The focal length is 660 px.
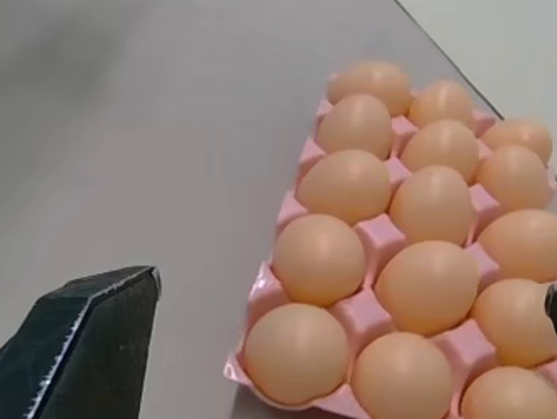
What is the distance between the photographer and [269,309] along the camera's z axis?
26.6 cm

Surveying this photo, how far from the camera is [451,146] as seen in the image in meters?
0.338

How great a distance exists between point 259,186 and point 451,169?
4.11 inches

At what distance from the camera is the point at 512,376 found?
0.245m

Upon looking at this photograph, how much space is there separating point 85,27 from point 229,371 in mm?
291

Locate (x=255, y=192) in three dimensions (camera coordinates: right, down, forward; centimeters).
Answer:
(-1.2, -0.9, 35.9)

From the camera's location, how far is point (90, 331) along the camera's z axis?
7.4 centimetres

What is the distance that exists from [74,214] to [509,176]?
21.8 cm

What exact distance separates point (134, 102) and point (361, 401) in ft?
0.772

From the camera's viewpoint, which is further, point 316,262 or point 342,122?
point 342,122

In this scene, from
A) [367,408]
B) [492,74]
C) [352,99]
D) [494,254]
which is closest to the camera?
[367,408]

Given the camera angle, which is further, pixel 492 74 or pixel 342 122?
pixel 492 74

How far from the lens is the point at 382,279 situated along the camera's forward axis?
0.916 ft

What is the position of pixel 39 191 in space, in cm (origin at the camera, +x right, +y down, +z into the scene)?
(-11.7, -0.9, 33.1)

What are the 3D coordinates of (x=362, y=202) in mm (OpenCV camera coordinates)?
(39, -3, 305)

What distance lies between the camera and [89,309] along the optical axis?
0.076m

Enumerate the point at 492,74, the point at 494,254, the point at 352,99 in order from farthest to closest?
the point at 492,74, the point at 352,99, the point at 494,254

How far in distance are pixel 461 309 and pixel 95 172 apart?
19.7 cm

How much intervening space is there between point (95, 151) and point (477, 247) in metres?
0.204

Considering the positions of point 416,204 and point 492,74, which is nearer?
point 416,204

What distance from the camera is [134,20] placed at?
46.0 centimetres

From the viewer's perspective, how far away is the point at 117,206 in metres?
0.333

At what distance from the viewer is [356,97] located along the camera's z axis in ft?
1.174
